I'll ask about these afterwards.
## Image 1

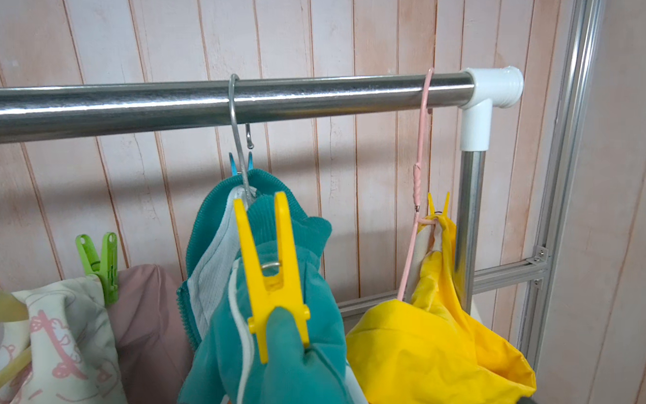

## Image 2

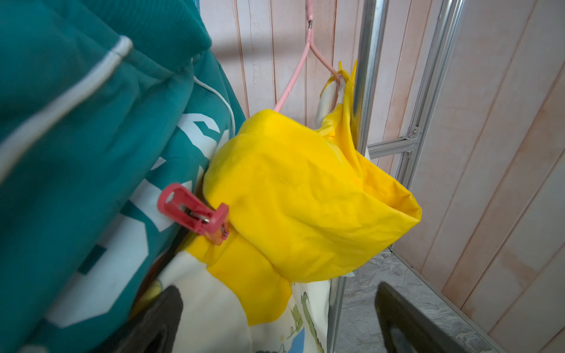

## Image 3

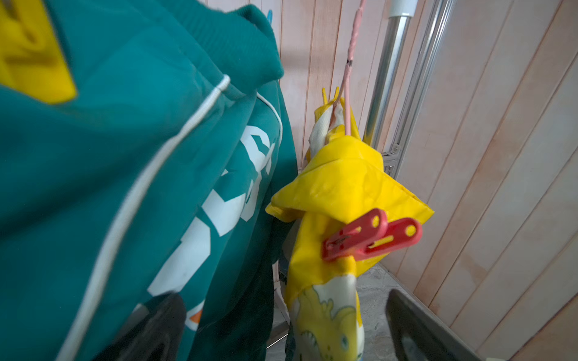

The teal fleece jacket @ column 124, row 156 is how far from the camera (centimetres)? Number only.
6.7

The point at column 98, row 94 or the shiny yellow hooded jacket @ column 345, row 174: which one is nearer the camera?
point at column 98, row 94

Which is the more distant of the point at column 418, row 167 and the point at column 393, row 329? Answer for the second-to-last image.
point at column 418, row 167

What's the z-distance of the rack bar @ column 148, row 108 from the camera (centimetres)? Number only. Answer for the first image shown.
17.5

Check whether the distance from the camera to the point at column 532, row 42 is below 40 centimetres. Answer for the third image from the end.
No.

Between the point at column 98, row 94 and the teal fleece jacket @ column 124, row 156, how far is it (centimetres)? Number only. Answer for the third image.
1.8

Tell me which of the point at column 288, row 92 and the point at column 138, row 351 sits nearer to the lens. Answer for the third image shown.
point at column 138, row 351

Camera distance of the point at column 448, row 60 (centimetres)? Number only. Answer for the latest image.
55.4

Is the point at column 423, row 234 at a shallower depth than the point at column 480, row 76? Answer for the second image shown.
No.

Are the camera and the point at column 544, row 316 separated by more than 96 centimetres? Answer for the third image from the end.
No.

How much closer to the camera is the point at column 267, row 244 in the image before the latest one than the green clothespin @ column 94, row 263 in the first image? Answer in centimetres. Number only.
16.2

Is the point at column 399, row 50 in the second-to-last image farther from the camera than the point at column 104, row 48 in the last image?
Yes.

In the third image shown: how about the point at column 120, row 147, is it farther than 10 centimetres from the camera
No.

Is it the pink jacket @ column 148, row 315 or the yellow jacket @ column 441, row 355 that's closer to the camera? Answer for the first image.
yellow jacket

